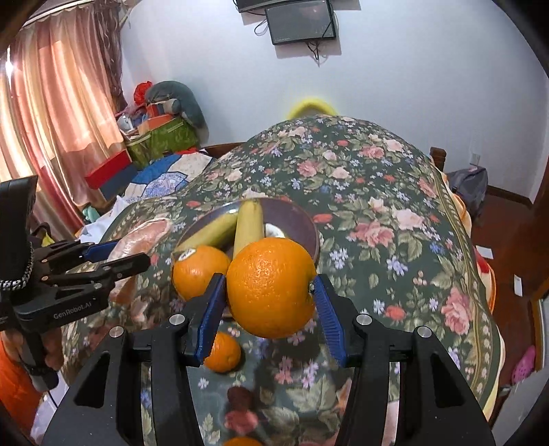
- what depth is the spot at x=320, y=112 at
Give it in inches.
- Depth: 48.3 inches.
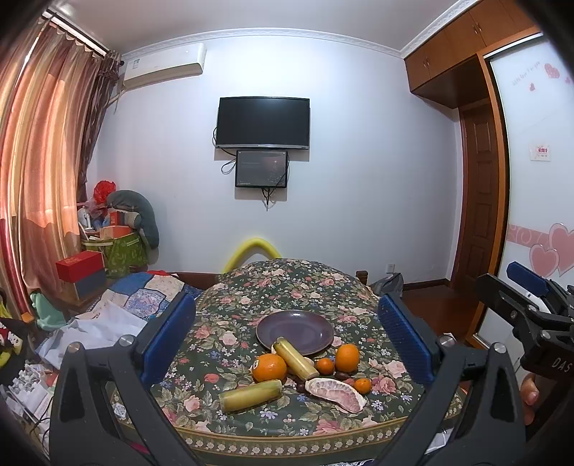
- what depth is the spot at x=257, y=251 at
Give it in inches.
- Depth: 70.3 inches.
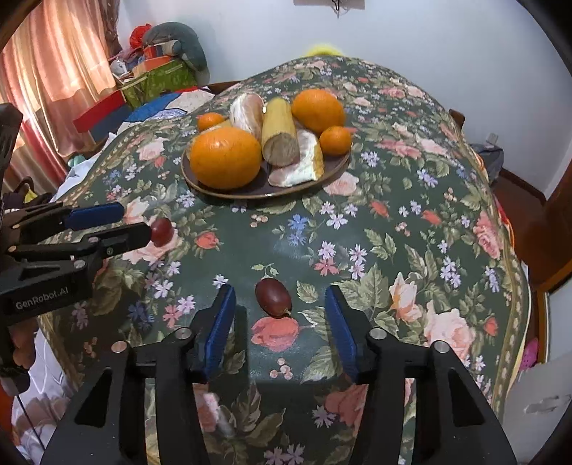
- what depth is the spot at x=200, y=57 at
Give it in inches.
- Depth: 45.9 inches.
